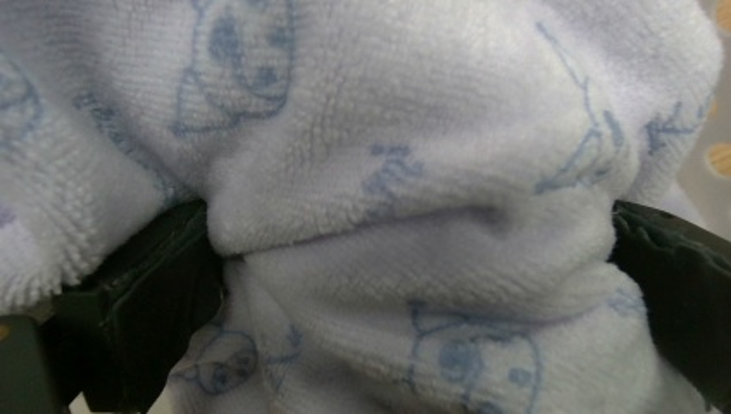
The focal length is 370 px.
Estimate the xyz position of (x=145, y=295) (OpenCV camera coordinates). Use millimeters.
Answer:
(-37, 15, 63)

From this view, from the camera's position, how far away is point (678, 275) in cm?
6.8

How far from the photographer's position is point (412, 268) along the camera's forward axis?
0.065 m

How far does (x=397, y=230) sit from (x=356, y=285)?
0.013m

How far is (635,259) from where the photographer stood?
0.075 metres

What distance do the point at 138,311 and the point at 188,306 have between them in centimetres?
1.3

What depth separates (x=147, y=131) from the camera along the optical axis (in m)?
0.069

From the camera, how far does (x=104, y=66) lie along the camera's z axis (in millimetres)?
66

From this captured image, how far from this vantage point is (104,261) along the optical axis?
0.064 m

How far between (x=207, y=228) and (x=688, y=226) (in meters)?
0.095

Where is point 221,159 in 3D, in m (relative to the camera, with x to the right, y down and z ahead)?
(-0.028, -0.009, 0.073)

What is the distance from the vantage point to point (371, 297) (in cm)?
6.8

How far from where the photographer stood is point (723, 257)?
0.206ft

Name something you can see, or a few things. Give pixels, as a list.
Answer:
- towel (387, 156)

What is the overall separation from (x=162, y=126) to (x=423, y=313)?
59mm
